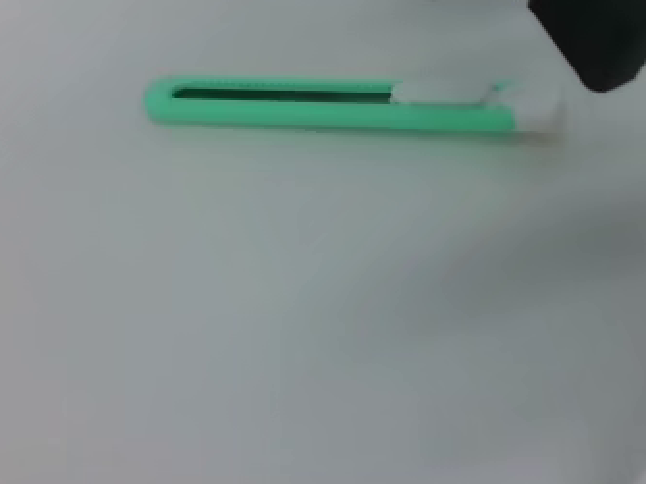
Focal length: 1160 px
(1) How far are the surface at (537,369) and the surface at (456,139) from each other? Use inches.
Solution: ~3.1 inches
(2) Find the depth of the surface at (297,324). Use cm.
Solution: ~29.8 centimetres
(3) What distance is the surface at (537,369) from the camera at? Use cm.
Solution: ~27.4 centimetres
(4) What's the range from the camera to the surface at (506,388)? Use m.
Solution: ~0.273 metres
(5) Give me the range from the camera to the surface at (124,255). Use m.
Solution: ~0.326 metres
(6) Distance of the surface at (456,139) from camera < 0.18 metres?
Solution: No
